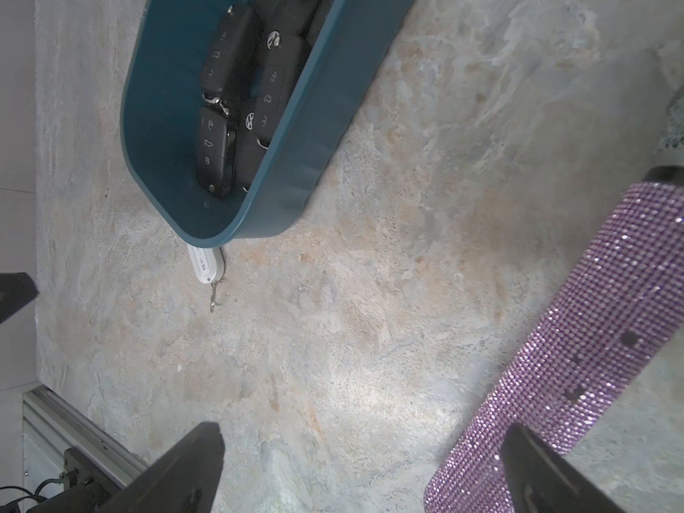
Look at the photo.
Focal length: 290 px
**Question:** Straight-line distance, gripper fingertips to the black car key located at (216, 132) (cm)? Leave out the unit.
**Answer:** 24.8

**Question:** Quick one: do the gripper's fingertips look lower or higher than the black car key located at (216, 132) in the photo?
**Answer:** lower

